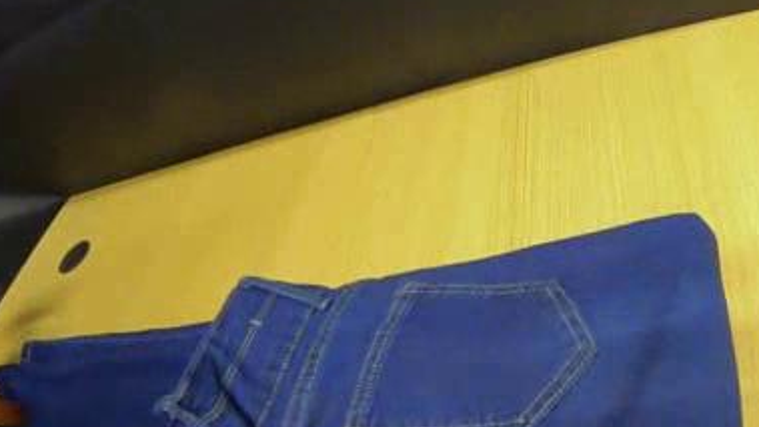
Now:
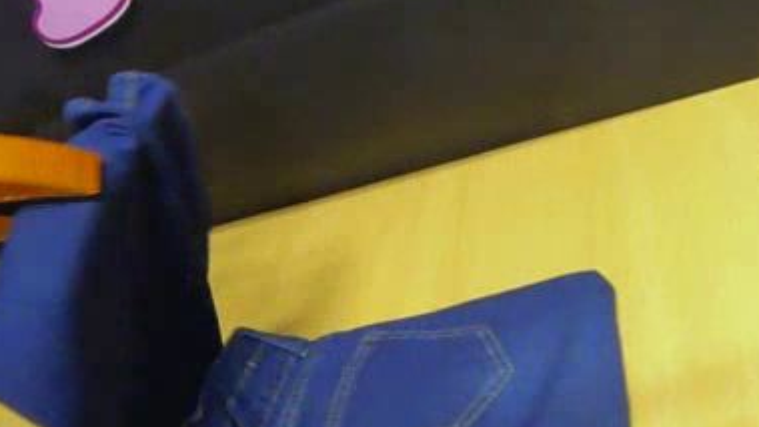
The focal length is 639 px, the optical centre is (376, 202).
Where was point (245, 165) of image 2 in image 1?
[256, 76]
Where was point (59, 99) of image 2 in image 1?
[30, 9]
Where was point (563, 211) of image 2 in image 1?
[644, 135]
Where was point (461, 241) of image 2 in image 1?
[520, 169]
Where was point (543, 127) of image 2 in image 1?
[612, 35]
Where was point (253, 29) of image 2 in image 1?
out of view
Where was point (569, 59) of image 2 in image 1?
out of view
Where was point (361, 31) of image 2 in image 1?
out of view
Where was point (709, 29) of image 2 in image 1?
out of view
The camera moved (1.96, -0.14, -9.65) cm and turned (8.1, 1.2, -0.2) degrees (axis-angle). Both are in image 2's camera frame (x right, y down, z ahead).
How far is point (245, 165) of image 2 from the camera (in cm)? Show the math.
Same point in image 1: (256, 76)
Lens distortion: too large to triangulate
Depth by eye ≈ 62.8 cm
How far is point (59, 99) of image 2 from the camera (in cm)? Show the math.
Same point in image 1: (30, 9)
Lens distortion: too large to triangulate
Depth by eye ≈ 56.3 cm
